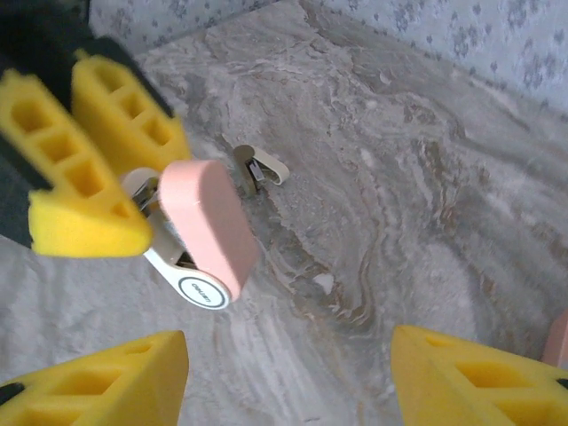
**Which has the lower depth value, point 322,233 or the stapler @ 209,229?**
the stapler @ 209,229

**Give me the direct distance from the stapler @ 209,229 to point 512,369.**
3.6 inches

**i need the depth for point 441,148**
17.3 inches

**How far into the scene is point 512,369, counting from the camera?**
2.7 inches

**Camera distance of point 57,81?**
4.8 inches

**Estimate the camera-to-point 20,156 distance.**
3.9 inches

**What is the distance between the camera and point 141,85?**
5.5 inches

